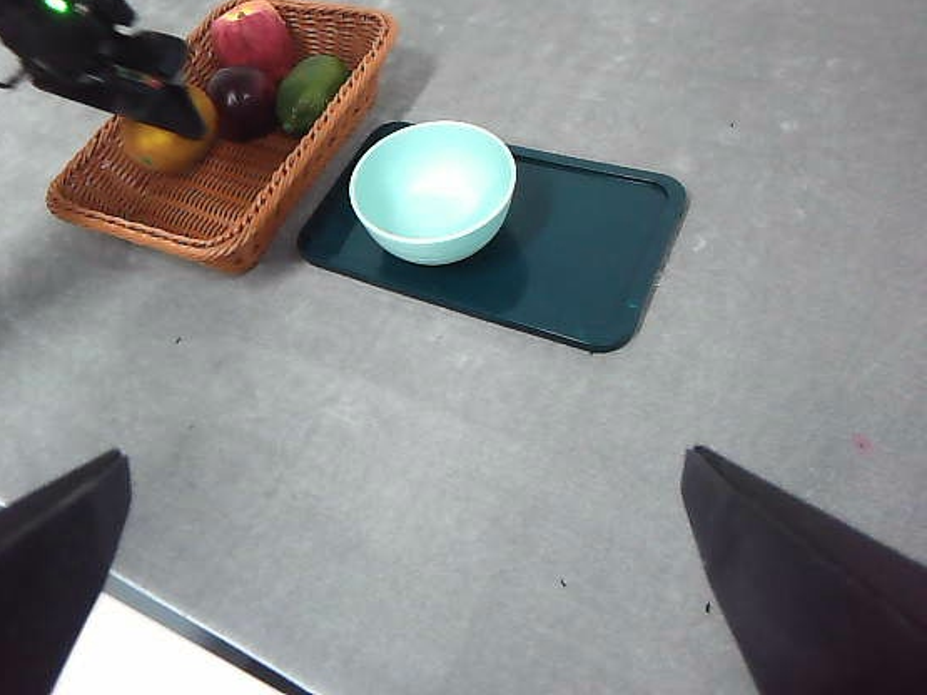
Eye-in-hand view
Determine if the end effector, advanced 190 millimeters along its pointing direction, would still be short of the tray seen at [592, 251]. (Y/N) Y
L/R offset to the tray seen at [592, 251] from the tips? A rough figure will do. 134 millimeters to the right
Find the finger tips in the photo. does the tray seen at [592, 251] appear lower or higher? higher
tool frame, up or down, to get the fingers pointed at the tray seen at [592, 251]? down
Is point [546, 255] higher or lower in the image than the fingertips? higher
